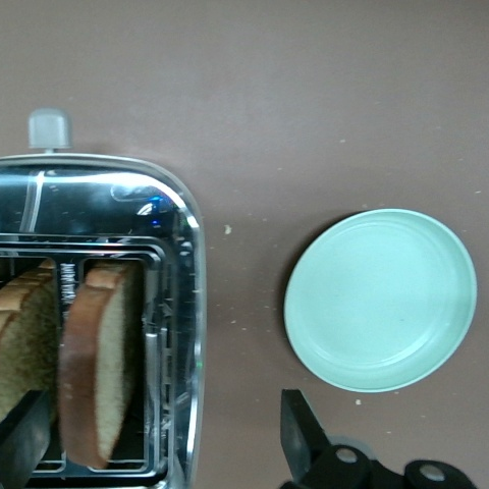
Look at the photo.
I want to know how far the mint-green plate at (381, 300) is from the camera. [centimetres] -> About 42.2 cm
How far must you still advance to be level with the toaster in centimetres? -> About 5.7 cm
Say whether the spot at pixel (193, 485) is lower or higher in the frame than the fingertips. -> Lower
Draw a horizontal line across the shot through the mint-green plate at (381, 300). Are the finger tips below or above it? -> Below
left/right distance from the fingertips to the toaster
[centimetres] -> Left 5.4 cm
